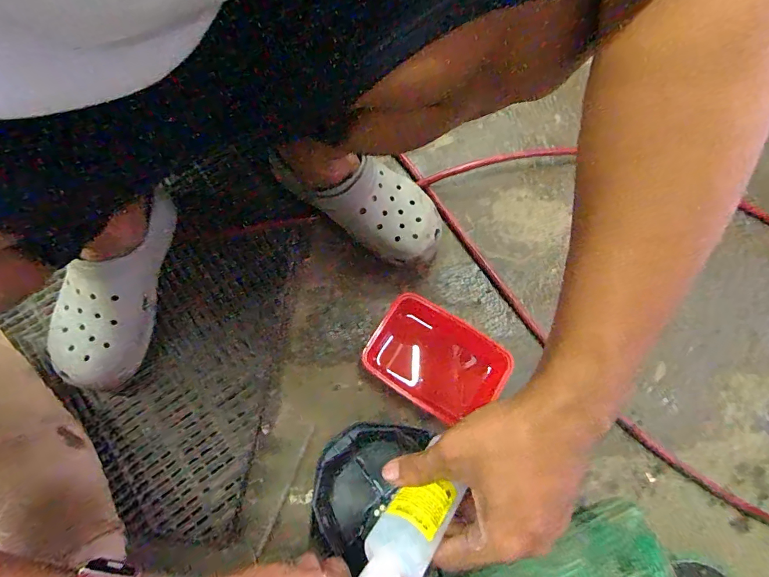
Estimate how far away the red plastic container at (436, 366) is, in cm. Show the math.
Endpoints: (380, 323), (497, 398)
Real size ≈ 18.5 cm
Size in the image = √((497 - 380)² + (398 - 323)²) = 139 px
Focal length ≈ 420 px
Depth = focal length × real size / size in the image = 420 × 18.5 / 139 = 55.9 cm
